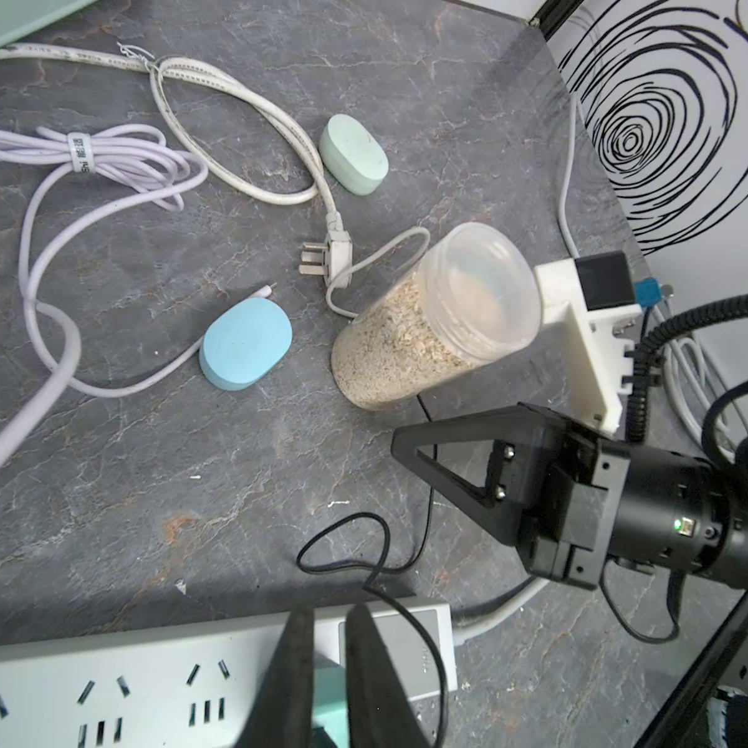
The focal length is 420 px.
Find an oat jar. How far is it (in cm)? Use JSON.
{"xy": [433, 323], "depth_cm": 21.1}
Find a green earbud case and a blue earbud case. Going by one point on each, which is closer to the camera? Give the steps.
Green earbud case: at (353, 155), depth ≈ 32.9 cm
Blue earbud case: at (246, 342), depth ≈ 24.7 cm
Comparison: 24.7 < 32.9
Answer: blue earbud case
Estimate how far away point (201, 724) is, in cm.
18.3
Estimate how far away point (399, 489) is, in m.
0.295
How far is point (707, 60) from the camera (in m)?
0.505
